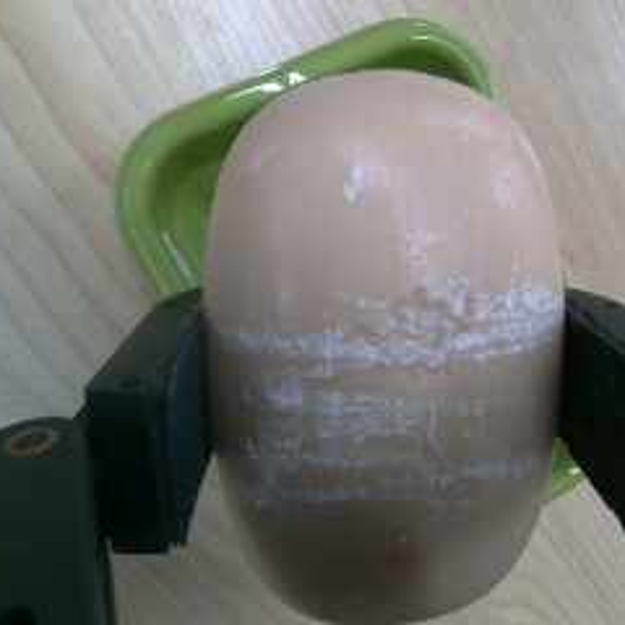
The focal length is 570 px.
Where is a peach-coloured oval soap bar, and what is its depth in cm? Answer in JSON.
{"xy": [384, 266], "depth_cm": 7.4}
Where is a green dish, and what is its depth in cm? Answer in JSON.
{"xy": [173, 162], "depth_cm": 12.5}
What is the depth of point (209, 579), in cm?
17.2
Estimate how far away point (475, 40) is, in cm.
17.0
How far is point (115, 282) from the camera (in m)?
0.15
